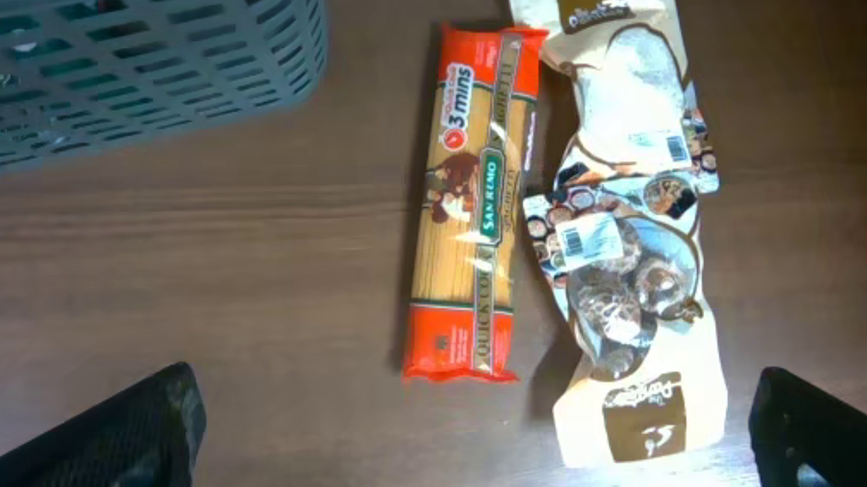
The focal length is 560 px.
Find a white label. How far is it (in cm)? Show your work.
Location: (589, 234)
Endpoints: (561, 247), (618, 232)
Apparent size = √((618 − 561)² + (247 − 232)²) = 59 px
Actual size ≈ 4.9 cm
Depth = focal length × actual size ÷ apparent size = 560 × 4.9 ÷ 59 = 46.5 cm
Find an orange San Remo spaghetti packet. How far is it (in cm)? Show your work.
Location: (480, 131)
Endpoints: (460, 375), (489, 33)
Apparent size = √((489 − 460)² + (375 − 33)²) = 343 px
Actual size ≈ 27.8 cm
Depth = focal length × actual size ÷ apparent size = 560 × 27.8 ÷ 343 = 45.4 cm
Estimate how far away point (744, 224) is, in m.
0.511
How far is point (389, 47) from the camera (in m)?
0.503
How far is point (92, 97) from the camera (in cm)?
33.5
